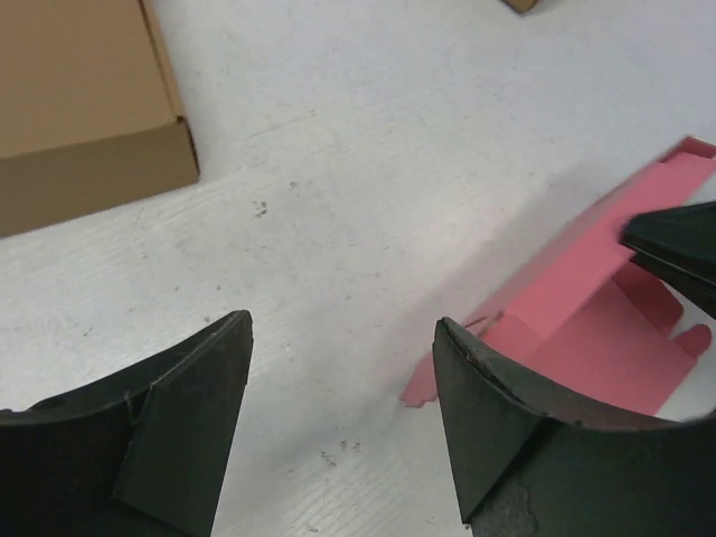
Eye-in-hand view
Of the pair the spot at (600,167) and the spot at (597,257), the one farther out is the spot at (600,167).
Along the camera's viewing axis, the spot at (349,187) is 290 mm out.
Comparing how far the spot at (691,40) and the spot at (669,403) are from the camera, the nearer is the spot at (669,403).
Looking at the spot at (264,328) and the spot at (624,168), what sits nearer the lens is the spot at (264,328).
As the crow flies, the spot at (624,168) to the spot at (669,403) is 179 mm.
